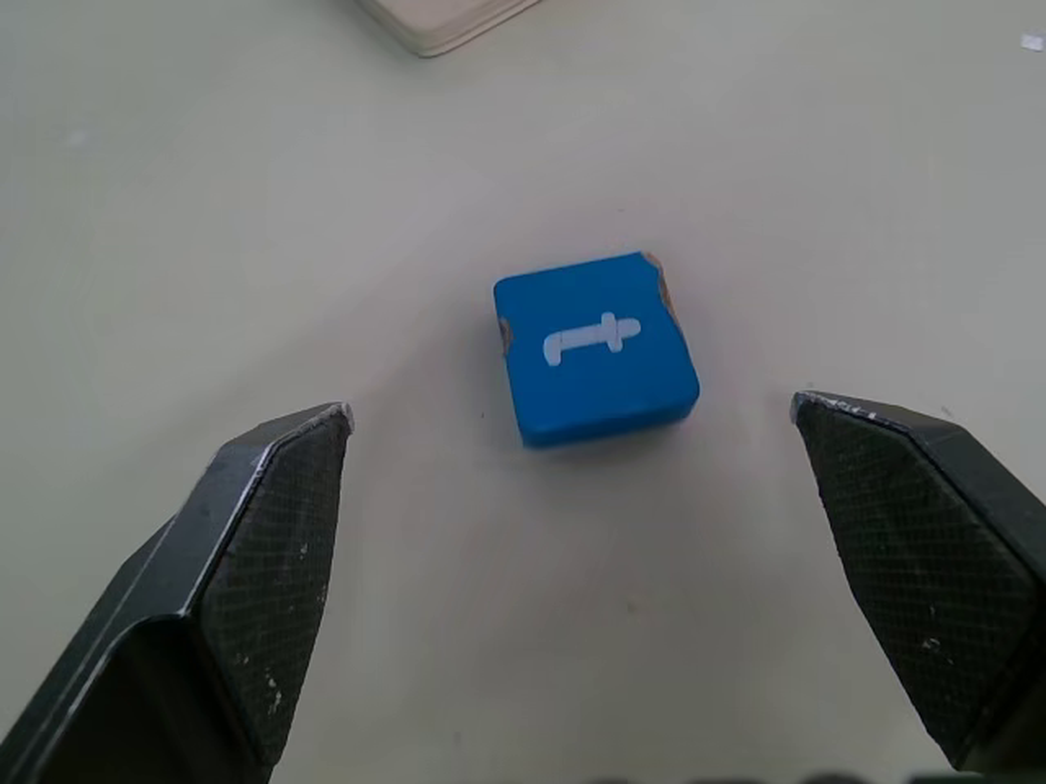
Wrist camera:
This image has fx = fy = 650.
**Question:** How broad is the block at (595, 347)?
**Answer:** 29 millimeters.

